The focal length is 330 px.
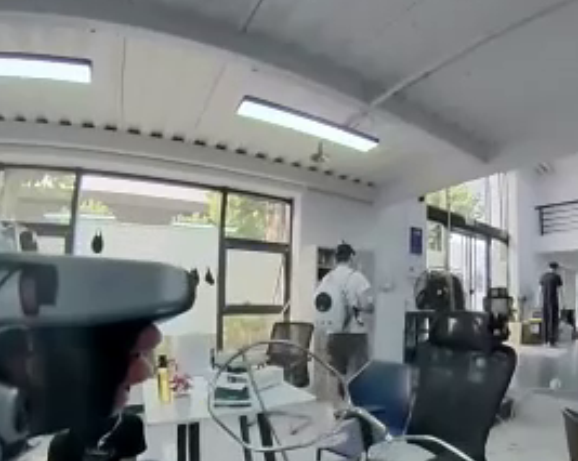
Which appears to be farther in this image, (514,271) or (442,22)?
(514,271)

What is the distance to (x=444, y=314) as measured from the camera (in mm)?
1376

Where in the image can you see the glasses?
[269,399]

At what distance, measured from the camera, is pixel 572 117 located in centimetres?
233.1

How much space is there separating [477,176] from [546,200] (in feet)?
9.518

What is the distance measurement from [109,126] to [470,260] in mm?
5475

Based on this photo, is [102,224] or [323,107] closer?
[323,107]

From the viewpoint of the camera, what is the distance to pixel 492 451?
1850mm

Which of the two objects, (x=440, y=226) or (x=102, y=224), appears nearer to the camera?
(x=102, y=224)

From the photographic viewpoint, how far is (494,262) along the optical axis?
495.0 centimetres

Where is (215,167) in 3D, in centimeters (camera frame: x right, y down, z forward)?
(-91.9, -78.8, 424.8)

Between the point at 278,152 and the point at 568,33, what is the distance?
10.471ft

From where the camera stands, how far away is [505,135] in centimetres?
292.1

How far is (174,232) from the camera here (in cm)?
419.0

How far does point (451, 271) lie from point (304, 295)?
2.759 meters

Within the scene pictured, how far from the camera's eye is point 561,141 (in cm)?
249.2

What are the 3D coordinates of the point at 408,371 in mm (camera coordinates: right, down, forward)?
(688, 824, 1713)

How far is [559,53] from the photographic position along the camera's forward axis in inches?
68.22
